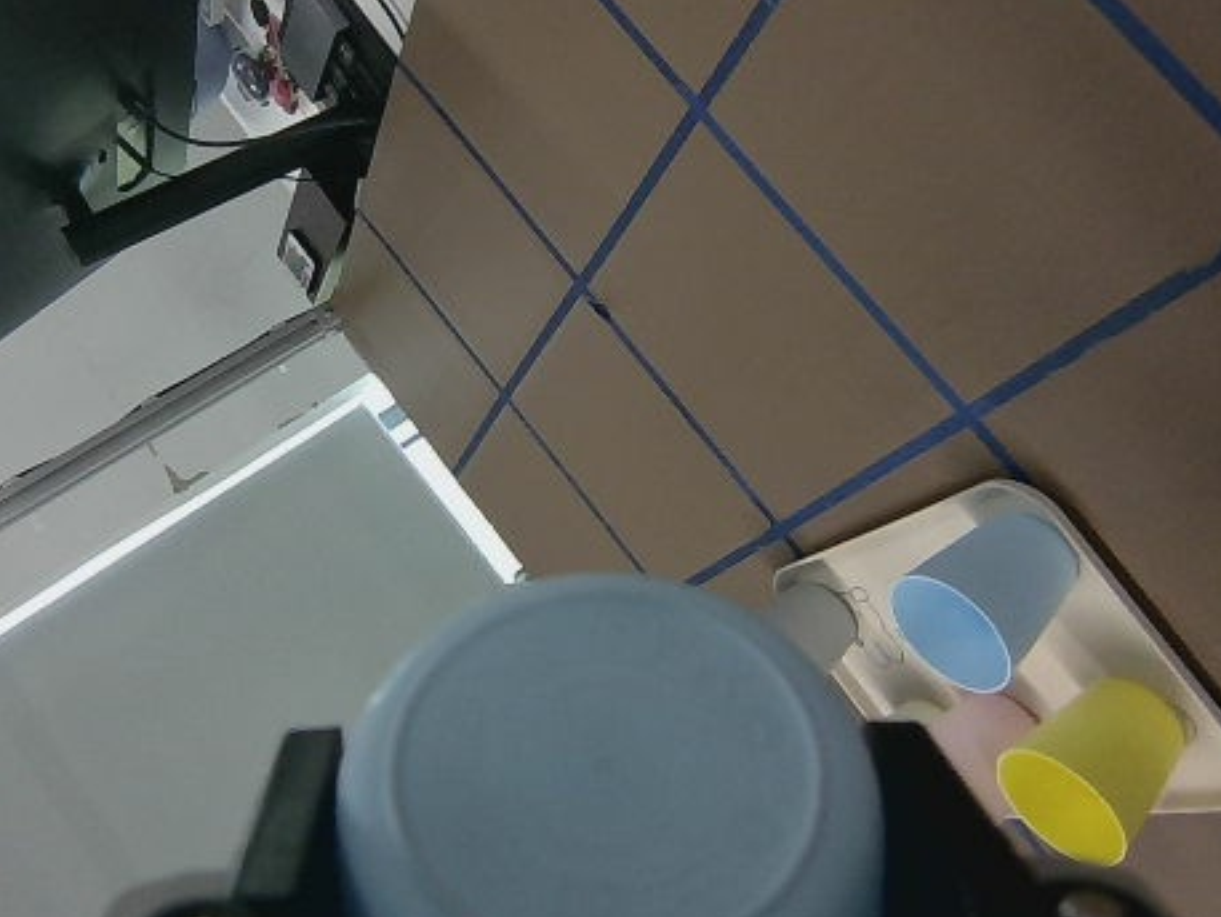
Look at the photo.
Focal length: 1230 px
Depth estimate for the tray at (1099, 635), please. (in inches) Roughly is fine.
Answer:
28
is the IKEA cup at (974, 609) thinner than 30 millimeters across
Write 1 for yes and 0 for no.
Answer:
0
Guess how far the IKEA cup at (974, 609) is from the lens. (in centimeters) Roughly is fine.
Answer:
64
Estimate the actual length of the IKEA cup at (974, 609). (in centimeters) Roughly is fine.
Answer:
10
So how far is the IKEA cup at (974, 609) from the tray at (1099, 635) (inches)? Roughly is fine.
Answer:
5
